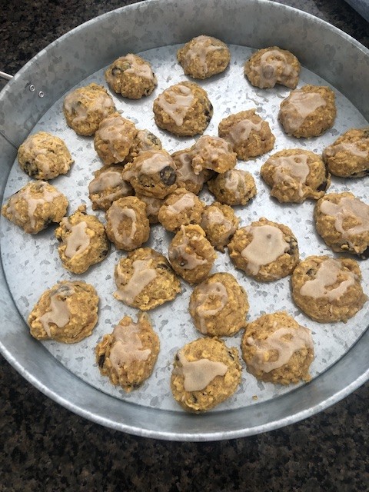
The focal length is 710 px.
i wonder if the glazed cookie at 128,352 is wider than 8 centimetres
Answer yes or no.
no
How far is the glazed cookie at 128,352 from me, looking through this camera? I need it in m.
about 0.554 metres
